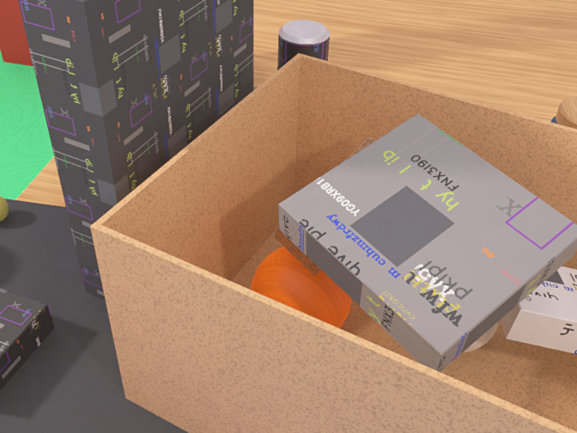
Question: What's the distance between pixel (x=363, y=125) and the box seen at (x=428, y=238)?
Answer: 17.9 cm

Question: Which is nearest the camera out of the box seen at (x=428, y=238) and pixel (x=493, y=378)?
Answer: the box seen at (x=428, y=238)

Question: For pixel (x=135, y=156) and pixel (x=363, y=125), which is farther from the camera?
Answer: pixel (x=363, y=125)

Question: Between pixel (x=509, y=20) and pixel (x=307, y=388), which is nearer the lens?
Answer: pixel (x=307, y=388)

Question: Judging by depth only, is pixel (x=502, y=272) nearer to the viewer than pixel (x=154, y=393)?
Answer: yes

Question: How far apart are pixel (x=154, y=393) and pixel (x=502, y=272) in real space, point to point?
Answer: 24.9 cm

